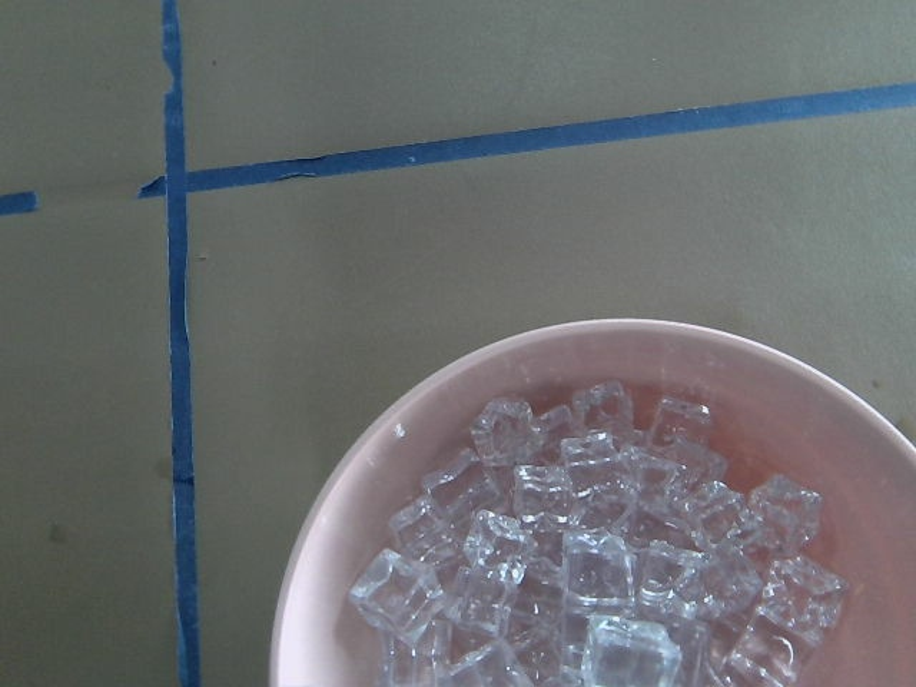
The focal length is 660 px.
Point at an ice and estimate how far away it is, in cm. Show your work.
Position in the image: (398, 594)
Opposite edges: (366, 569), (431, 618)
Size in the image = sqrt((431 - 366)^2 + (618 - 569)^2) = 81 px
Physical size: about 2.9 cm
Distance = focal length * physical size / size in the image = 660 * 2.9 / 81 = 23.6 cm
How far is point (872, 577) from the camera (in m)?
0.218
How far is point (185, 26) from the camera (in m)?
0.326
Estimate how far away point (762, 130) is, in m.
0.292
